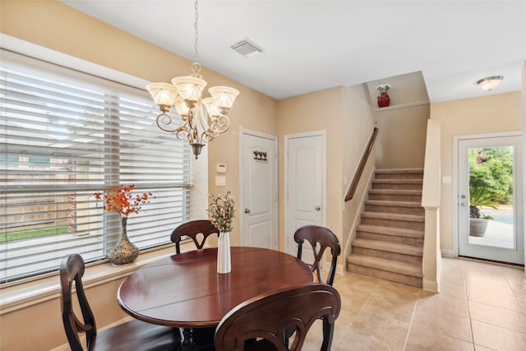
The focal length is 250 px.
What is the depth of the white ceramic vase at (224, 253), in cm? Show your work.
Endpoints: (224, 232), (223, 274)
Physical size ≈ 26.6 cm
Apparent size = √((224 - 223)² + (274 - 232)²) = 42 px
Depth = focal length × physical size / apparent size = 250 × 26.6 / 42 = 158.3 cm
